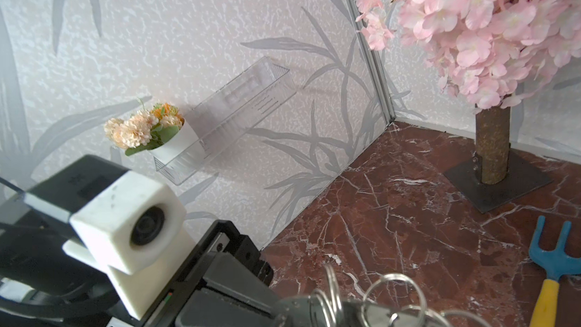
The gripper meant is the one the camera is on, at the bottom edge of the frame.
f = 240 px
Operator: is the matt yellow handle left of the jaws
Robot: no
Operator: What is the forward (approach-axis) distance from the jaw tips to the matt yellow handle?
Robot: 16.0 cm
